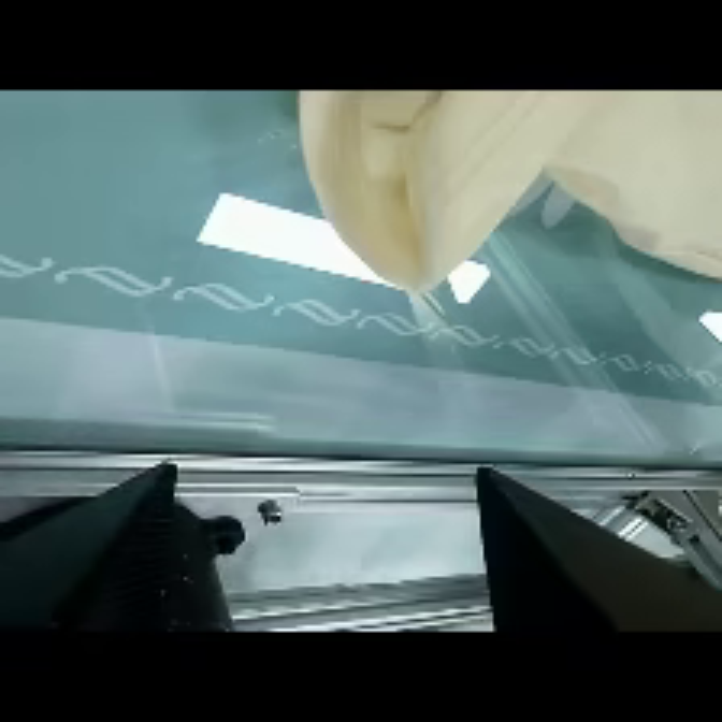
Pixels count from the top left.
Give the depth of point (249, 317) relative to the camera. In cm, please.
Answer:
approx. 25.8 centimeters
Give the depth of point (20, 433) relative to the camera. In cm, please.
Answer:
approx. 26.2 centimeters
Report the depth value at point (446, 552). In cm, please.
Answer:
approx. 45.9 centimeters
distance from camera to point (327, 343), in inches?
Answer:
approx. 11.1 inches
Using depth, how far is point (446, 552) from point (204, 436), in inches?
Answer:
approx. 8.4 inches
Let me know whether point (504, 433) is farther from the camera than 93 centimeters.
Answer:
no
